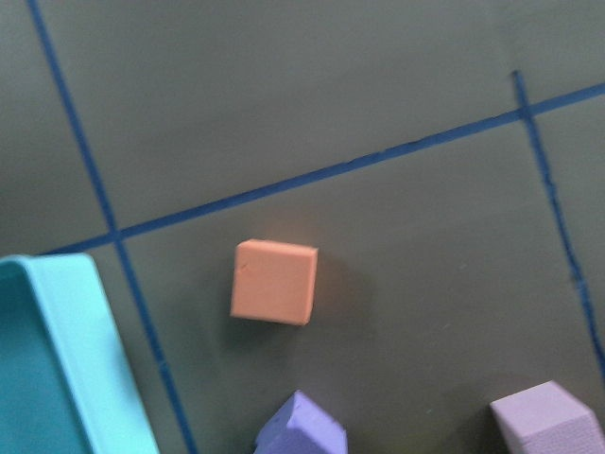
(1) Tell me how far into the scene the point at <529, 316> sits, measured from the camera. Tell me briefly.
Solution: About 40.6 cm.
(2) Find the distance between the point at <243, 283> and the camera. Answer in a sentence.
Solution: I'd say 38.0 cm.
(3) Find the depth of the point at <288, 117>. Answer in a sentence.
Solution: The depth is 40.1 cm.
(4) How far is it from the point at <7, 24> over to the point at <288, 117>? Tell me briefly.
Solution: About 28.3 cm.
